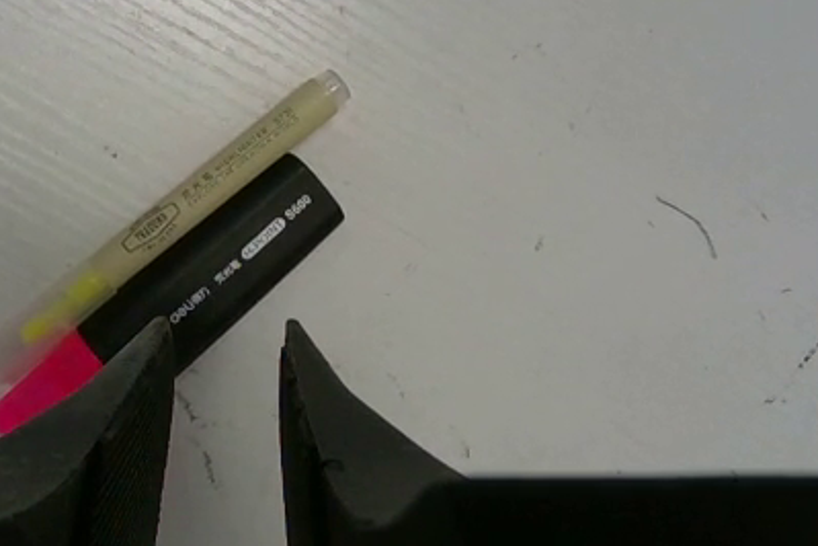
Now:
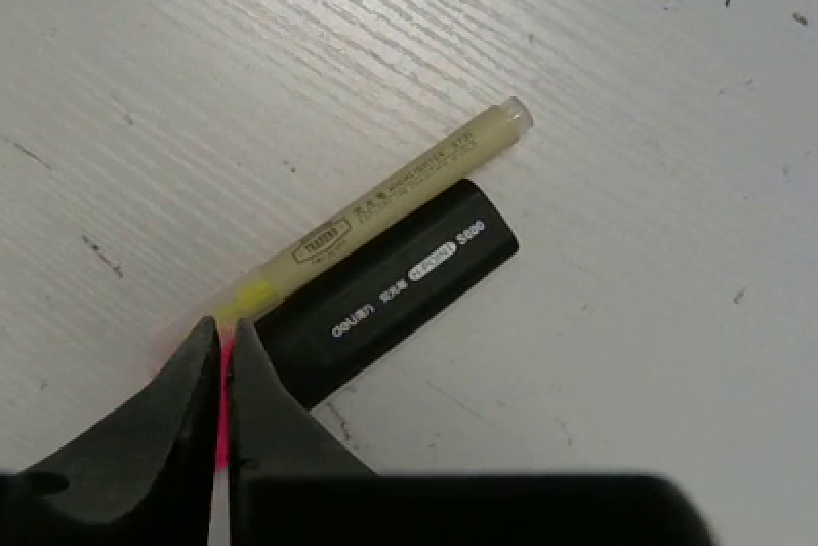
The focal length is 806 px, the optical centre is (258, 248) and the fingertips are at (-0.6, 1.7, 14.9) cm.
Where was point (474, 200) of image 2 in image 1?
[299, 174]
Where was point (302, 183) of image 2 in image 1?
[125, 168]
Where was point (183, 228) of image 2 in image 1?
[1, 225]
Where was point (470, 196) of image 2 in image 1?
[295, 170]
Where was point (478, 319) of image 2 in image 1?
[309, 289]
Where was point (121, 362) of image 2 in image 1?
out of view
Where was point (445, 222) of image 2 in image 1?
[273, 198]
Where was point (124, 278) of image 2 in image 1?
out of view
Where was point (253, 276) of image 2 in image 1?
[82, 269]
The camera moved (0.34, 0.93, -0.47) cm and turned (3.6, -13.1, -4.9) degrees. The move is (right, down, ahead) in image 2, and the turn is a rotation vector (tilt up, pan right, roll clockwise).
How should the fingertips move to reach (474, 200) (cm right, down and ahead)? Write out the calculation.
Same point in image 1: (299, 174)
Lens distortion: small
With the camera's turn undone = (299, 174) rotated by (-3.6, 13.1, 4.9) degrees = (493, 235)
Disparity in y = 235 - 200 = 35 px
Pixels from centre = 235 - 248 = -13 px
Depth = (focal length * move down - pixels from centre * move ahead) / disparity = (806 * 0.93 - (-13) * (-0.47)) / 35 = (749.58 - 6.11) / 35 = 743.47 / 35 = 21.2 cm
Right of the camera = (x - centre x) * depth / focal length = (474 - 258) * 21.2 / 806 = 5.7 cm
Down from the camera = (y - centre y) * depth / focal length = (200 - 248) * 21.2 / 806 = -1.3 cm
From the fingertips = (right, down, depth) - fingertips = (5.7, -1.3, 21.2) - (-0.6, 1.7, 14.9) = (6.3, -3.0, 6.3) cm
Would the fingertips close on that exact spot? no
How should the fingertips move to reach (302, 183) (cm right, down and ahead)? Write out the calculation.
Same point in image 1: (125, 168)
Lens distortion: small
With the camera's turn undone = (125, 168) rotated by (-3.6, 13.1, 4.9) degrees = (316, 217)
Disparity in y = 217 - 183 = 34 px
Pixels from centre = 217 - 248 = -31 px
Depth = (focal length * move down - pixels from centre * move ahead) / disparity = (806 * 0.93 - (-31) * (-0.47)) / 34 = (749.58 - 14.57) / 34 = 735.01 / 34 = 21.6 cm
Right of the camera = (x - centre x) * depth / focal length = (302 - 258) * 21.6 / 806 = 1.2 cm
Down from the camera = (y - centre y) * depth / focal length = (183 - 248) * 21.6 / 806 = -1.7 cm
From the fingertips = (right, down, depth) - fingertips = (1.2, -1.7, 21.6) - (-0.6, 1.7, 14.9) = (1.8, -3.4, 6.7) cm
Would the fingertips close on that exact spot? no
